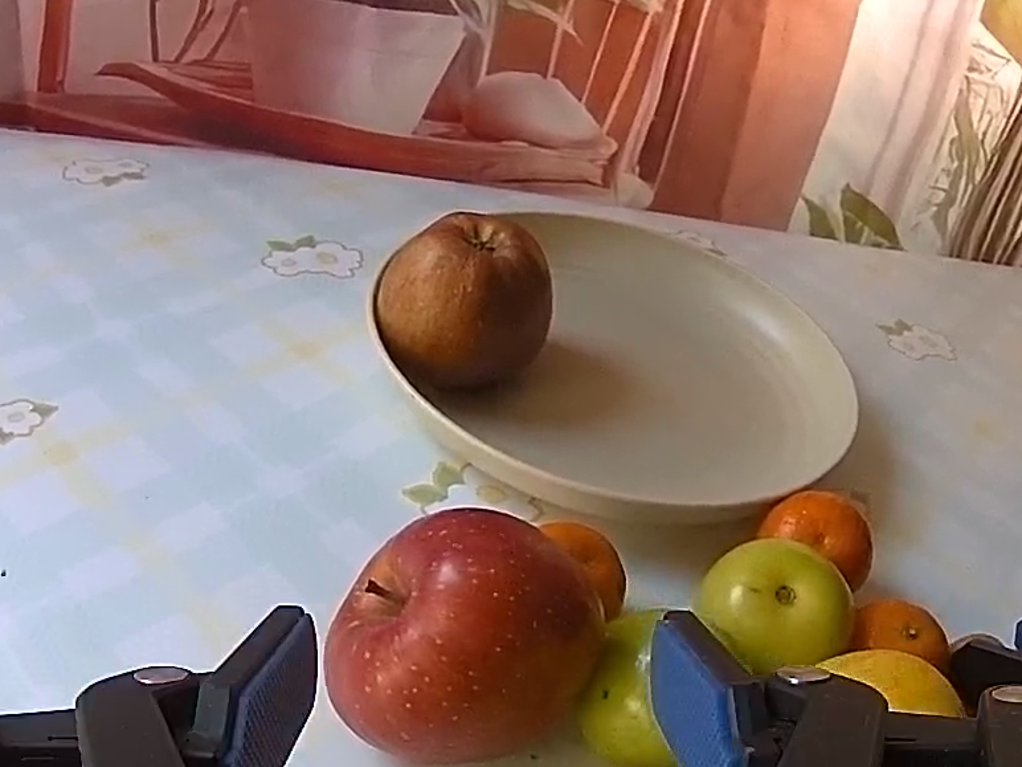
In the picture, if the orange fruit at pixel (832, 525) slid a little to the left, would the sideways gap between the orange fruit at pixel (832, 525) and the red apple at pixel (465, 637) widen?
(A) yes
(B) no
(B) no
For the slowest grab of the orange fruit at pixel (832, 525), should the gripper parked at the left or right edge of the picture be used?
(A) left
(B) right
(A) left
